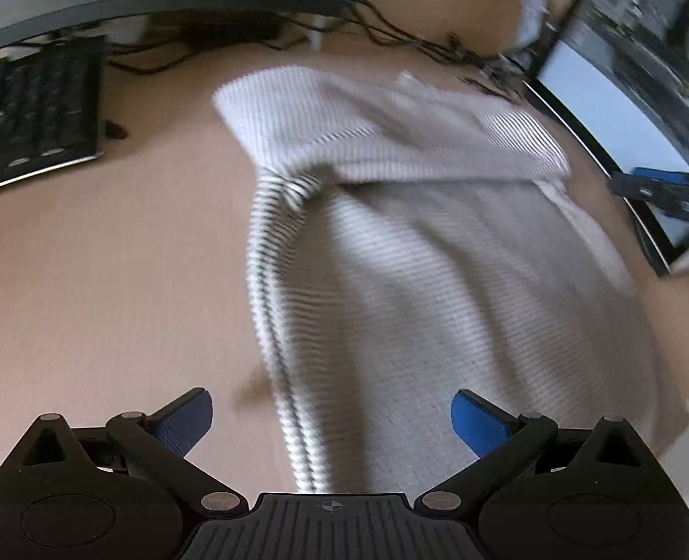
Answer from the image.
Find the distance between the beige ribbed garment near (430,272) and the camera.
8.0in
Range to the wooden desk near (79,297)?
6.4in
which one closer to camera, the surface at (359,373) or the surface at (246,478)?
the surface at (246,478)
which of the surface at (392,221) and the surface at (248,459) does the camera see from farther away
the surface at (392,221)
